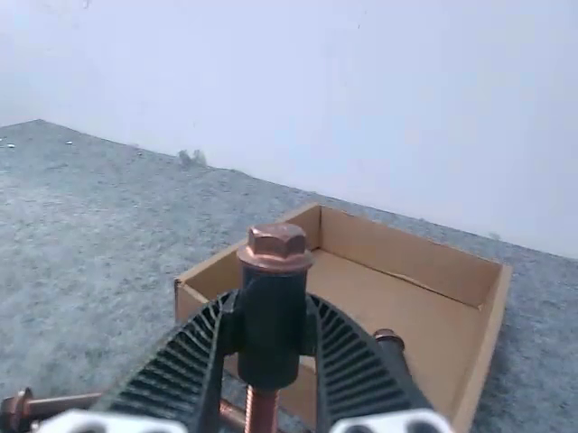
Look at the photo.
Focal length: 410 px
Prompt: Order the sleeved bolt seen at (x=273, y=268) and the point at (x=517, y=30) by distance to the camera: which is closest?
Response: sleeved bolt seen at (x=273, y=268)

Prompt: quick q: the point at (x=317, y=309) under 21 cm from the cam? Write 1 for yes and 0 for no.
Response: 1

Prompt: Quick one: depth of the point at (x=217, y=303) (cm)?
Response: 11.3

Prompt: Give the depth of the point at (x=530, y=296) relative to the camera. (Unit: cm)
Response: 33.4

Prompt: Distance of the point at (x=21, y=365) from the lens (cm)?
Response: 21.2

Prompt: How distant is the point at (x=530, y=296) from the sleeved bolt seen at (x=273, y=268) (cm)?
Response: 30.7

